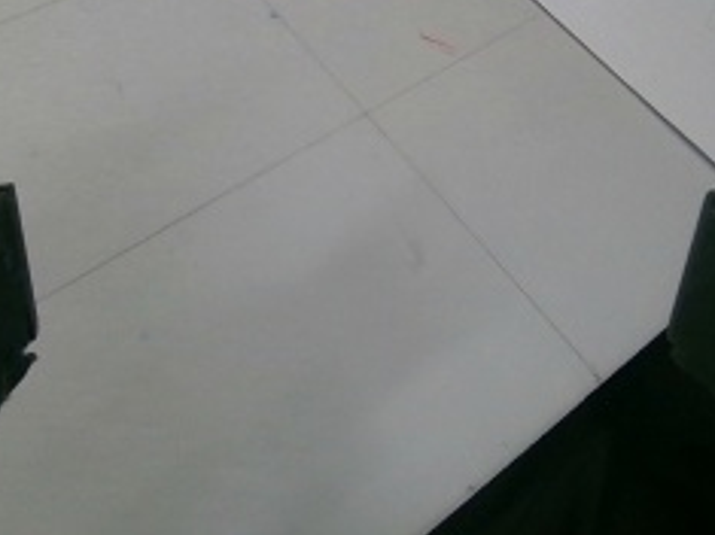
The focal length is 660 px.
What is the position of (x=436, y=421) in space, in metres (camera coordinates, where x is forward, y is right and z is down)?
(0.176, 0.020, 0.041)

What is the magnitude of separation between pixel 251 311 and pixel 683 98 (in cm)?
17.0

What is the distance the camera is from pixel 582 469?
0.580ft

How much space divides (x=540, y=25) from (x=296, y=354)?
0.152m

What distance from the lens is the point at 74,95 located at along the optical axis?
0.197 m

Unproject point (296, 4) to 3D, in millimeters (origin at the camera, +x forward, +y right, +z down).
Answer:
(228, -21, -91)

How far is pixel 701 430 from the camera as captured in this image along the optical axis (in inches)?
7.30

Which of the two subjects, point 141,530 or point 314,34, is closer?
point 141,530

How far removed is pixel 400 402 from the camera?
17.6cm

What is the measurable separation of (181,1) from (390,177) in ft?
0.311

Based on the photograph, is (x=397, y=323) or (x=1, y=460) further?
(x=397, y=323)

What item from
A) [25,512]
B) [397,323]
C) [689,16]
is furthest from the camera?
[689,16]

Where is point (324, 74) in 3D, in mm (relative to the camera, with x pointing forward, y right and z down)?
(217, -11, -63)

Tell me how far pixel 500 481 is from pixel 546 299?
0.181 ft

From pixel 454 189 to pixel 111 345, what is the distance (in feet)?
0.365

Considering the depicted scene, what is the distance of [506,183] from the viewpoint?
0.211 m

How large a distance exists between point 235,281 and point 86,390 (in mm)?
48

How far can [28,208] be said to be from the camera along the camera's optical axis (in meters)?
0.179

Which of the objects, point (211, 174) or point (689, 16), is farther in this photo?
point (689, 16)

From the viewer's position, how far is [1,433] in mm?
154

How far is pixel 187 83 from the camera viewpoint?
0.677ft

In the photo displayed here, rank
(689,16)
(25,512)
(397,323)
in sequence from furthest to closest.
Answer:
(689,16)
(397,323)
(25,512)

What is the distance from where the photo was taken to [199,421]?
165 millimetres
